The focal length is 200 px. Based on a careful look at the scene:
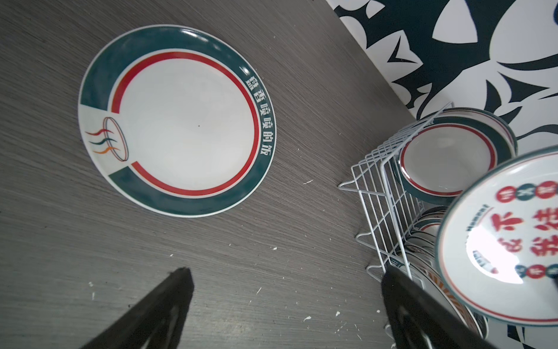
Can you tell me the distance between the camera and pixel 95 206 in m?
0.20

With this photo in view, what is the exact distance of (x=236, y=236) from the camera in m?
0.27

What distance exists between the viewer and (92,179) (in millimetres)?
198

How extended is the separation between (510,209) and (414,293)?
9.90 inches

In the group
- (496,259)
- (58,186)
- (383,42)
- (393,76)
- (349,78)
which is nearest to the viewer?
(58,186)

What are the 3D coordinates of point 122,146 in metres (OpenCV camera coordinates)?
(-0.149, -0.025, 0.192)

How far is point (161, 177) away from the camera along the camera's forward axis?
208 mm

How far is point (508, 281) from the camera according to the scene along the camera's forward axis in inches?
9.47

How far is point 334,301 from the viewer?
14.63 inches

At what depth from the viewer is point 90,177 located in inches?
7.76

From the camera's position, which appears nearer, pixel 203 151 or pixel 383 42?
pixel 203 151

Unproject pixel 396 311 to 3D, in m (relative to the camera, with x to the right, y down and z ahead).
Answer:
(0.050, 0.054, 0.085)

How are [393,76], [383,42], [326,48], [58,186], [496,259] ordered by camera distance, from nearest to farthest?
1. [58,186]
2. [496,259]
3. [326,48]
4. [383,42]
5. [393,76]

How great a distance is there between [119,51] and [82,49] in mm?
47

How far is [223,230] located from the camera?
0.26 m

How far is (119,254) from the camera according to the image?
0.21 meters

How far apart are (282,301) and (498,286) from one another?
0.915 ft

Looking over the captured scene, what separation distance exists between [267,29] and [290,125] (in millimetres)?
146

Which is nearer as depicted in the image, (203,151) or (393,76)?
(203,151)

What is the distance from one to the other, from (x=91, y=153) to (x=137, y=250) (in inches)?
4.02

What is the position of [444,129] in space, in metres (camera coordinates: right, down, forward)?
(0.338, -0.086, 0.394)

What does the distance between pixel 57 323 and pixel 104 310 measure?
3.1cm

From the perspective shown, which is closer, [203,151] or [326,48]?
[203,151]
